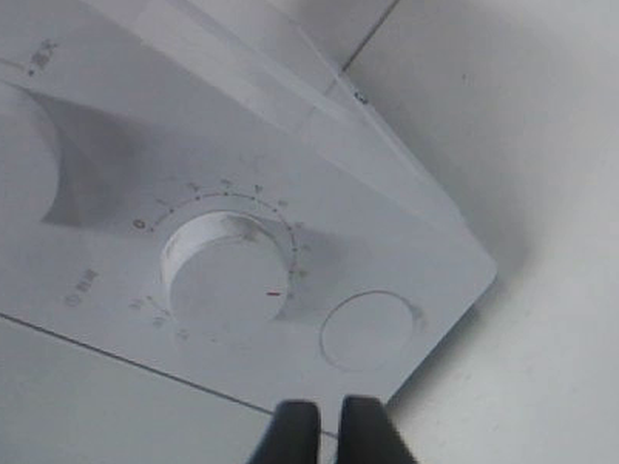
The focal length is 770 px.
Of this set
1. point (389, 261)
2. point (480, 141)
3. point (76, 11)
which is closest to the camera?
point (76, 11)

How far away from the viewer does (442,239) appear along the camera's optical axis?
261 mm

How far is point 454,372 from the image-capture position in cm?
28.7

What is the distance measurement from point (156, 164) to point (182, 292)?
1.47 inches

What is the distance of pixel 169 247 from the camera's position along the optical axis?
8.93 inches

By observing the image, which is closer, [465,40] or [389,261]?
[389,261]

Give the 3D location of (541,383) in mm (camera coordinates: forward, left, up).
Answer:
(252, -76, -50)

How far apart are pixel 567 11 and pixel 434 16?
0.097m

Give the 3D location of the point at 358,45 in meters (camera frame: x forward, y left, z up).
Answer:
(0.463, -0.029, 0.111)

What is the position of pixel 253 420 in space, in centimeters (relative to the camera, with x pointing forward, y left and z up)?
(27.4, 2.0, -6.7)

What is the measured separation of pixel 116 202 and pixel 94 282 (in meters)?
0.027

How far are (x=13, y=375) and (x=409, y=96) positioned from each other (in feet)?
0.778

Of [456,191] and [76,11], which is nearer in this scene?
[76,11]

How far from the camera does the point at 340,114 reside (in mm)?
309

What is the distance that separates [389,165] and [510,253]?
0.186ft

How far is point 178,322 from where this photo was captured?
0.230 meters

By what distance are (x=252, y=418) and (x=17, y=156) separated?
0.421ft

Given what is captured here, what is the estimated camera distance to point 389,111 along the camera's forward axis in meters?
0.401

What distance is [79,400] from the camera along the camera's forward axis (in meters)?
0.248

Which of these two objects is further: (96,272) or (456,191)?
(456,191)

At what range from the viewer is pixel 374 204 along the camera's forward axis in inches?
9.70

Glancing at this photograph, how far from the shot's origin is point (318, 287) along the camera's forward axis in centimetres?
25.4

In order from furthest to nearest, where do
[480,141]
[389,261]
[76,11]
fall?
[480,141]
[389,261]
[76,11]
